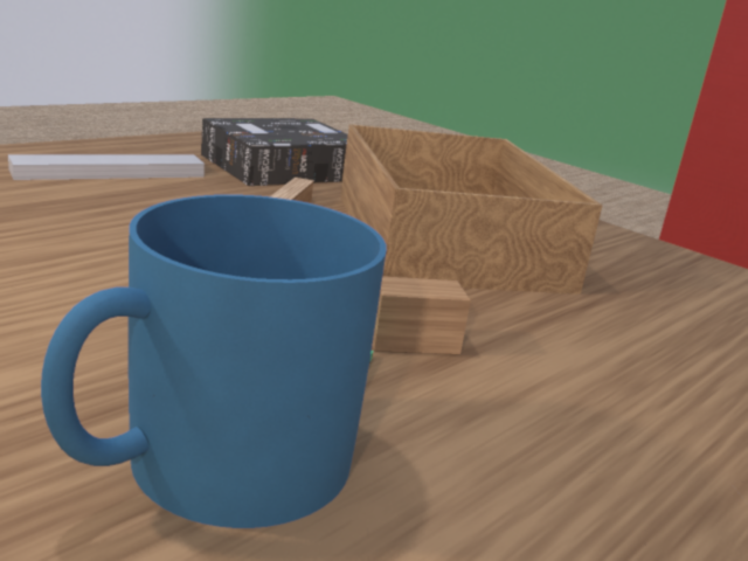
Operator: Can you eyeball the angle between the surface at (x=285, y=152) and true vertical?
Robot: 0°.
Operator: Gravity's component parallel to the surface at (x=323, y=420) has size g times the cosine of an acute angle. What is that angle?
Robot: 1°.
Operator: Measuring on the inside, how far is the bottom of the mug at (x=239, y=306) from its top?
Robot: 9.4 centimeters.
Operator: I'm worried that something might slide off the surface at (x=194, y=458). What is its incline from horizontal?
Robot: 88°.
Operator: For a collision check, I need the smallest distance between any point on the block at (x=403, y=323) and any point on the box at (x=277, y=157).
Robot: 29.0 centimeters.
